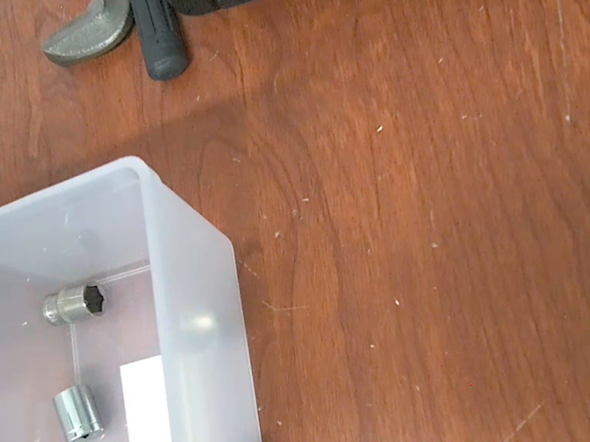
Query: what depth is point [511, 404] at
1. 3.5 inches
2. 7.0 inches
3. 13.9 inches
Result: 2. 7.0 inches
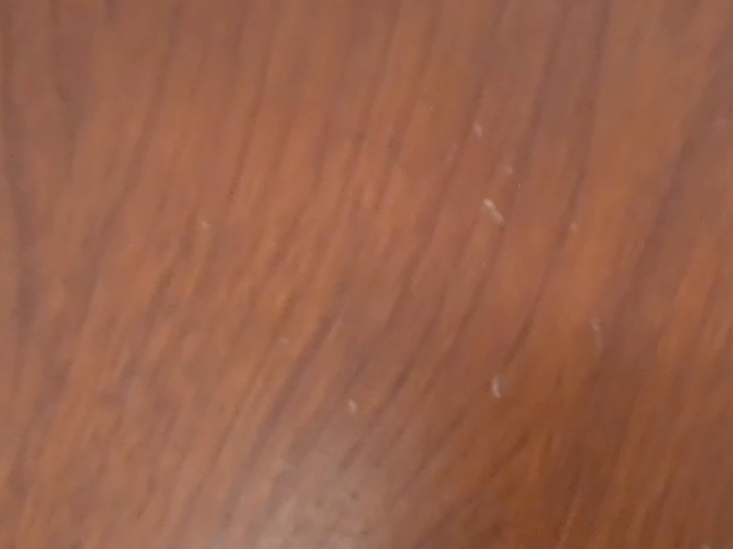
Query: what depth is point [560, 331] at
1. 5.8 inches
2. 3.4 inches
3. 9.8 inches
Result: 2. 3.4 inches
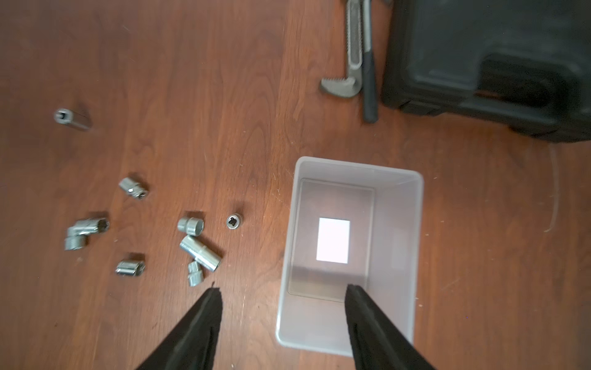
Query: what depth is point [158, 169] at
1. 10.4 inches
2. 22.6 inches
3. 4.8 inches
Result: 1. 10.4 inches
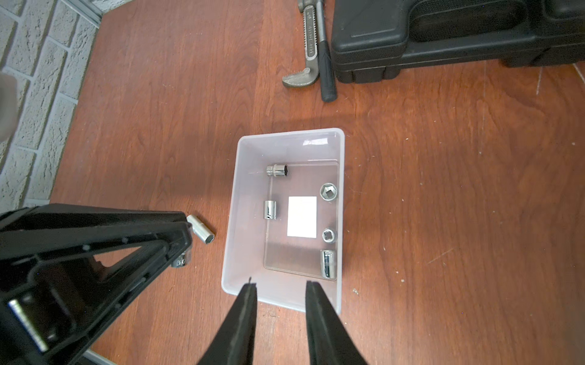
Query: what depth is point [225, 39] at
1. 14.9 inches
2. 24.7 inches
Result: 1. 14.9 inches
